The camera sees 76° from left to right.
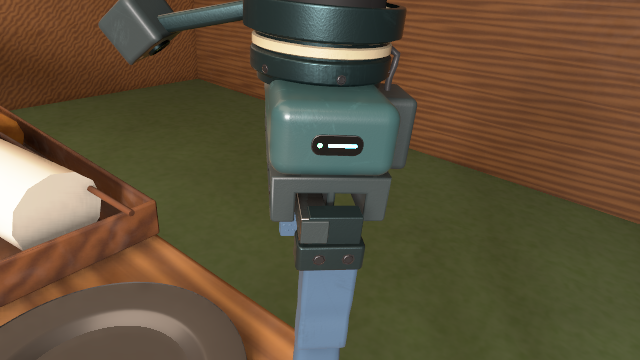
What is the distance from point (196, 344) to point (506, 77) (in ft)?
8.09

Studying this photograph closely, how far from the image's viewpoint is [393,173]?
2.55 metres

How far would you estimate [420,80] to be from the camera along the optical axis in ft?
8.96

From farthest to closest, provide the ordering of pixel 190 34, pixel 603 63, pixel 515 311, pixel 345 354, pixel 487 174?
pixel 190 34 > pixel 487 174 > pixel 603 63 > pixel 515 311 > pixel 345 354

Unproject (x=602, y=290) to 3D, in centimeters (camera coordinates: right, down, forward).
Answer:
(118.0, 46.2, 171.1)

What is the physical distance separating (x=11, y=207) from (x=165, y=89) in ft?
11.62

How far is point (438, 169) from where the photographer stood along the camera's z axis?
266.1 centimetres

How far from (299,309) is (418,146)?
9.296 ft

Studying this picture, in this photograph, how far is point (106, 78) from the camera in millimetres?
3410

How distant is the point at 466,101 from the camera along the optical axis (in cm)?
259.3

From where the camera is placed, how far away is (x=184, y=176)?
2285 mm

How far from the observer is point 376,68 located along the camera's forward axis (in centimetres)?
16.8

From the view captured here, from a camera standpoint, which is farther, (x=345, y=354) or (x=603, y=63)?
(x=603, y=63)

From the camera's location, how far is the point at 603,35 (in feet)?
6.80

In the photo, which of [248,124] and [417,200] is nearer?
[417,200]

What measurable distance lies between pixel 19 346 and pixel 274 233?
1495 mm

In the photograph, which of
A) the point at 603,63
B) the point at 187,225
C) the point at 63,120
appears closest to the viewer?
the point at 187,225

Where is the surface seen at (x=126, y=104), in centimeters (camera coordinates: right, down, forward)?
(-154.3, -60.2, 326.7)

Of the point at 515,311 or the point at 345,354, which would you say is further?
the point at 515,311

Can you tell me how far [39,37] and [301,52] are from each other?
3.56 metres

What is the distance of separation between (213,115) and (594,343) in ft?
9.01

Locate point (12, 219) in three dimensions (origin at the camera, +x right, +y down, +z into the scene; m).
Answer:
(-0.335, 0.043, 0.446)

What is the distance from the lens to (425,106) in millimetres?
2770
